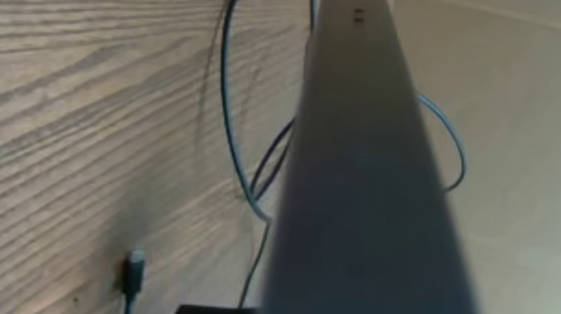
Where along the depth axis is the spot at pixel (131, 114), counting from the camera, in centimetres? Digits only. 31.6
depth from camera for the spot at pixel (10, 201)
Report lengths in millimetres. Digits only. 247
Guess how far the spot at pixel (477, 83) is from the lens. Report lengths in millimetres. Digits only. 944
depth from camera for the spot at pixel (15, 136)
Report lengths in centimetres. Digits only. 24.0
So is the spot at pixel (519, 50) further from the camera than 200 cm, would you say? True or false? false
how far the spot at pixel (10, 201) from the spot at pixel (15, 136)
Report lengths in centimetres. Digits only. 2.7
